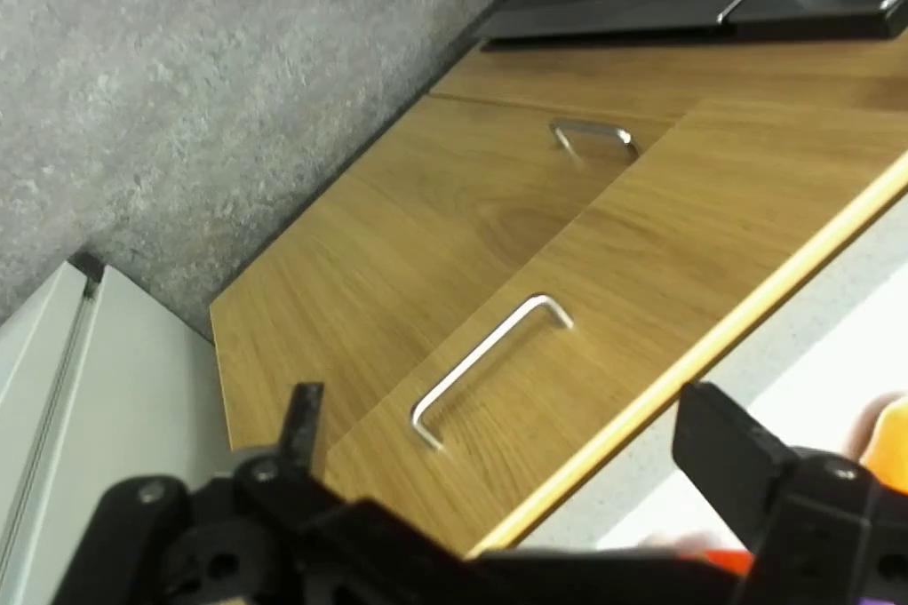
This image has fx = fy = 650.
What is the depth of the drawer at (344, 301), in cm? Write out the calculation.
Physical size ~ 44.6 cm
Endpoints: (226, 413), (546, 112)
Apparent size = sqrt((546 - 226)**2 + (413 - 112)**2) = 439 px
Depth = focal length * physical size / apparent size = 650 * 44.6 / 439 = 66.0 cm
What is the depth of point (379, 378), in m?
0.525
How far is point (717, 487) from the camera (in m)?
0.140
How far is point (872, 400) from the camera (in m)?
0.286
